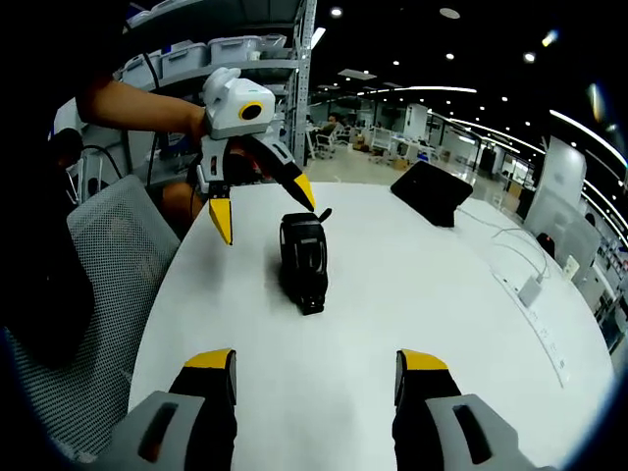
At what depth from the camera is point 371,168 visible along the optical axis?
361.1 centimetres

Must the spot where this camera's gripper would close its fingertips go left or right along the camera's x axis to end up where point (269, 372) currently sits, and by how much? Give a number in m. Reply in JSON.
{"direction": "left", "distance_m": 0.048}

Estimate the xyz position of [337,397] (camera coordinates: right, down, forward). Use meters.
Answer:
(0.018, 0.133, 0.151)

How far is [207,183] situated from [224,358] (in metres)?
0.182

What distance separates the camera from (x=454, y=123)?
3.922 metres

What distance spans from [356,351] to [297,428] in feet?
0.322

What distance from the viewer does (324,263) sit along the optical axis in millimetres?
224

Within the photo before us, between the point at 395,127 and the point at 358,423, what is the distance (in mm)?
6425

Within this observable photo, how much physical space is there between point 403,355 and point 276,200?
1.447 ft

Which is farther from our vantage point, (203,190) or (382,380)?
(203,190)

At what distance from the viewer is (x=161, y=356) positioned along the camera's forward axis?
153 mm

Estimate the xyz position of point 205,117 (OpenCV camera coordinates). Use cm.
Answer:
(-13.7, -16.3, 19.1)

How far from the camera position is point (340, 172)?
3.173 meters

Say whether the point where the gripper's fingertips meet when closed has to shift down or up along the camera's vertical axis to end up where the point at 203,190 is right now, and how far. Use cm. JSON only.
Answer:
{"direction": "up", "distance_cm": 12.5}

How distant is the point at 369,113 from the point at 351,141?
1.213 meters

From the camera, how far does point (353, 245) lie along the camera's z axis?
1.126ft

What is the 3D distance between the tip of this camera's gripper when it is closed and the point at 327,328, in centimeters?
9.2

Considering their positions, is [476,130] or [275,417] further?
[476,130]

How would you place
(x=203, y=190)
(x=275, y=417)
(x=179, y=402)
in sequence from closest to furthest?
(x=179, y=402)
(x=275, y=417)
(x=203, y=190)

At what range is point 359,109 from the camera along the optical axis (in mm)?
4848

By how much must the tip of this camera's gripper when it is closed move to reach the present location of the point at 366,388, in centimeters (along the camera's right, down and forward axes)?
(4.3, 6.8, 3.4)

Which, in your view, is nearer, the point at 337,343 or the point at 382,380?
the point at 382,380

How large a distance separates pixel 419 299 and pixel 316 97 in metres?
6.321

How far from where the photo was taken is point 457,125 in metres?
3.856

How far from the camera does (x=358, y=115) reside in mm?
4901

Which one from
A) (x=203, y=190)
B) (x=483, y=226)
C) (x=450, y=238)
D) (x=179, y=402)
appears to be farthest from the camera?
(x=483, y=226)

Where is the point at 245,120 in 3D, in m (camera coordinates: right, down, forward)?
(-0.079, -0.144, 0.189)
